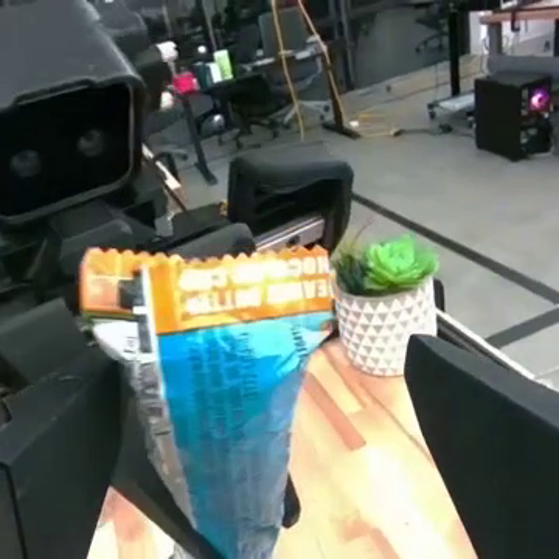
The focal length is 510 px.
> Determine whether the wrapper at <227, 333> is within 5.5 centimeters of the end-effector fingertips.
Yes
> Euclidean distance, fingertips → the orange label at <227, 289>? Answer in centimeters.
3.9
